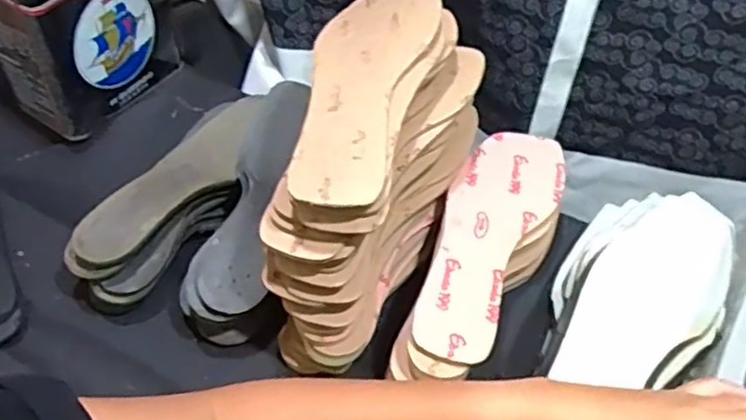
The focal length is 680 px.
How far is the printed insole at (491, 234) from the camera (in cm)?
55.7
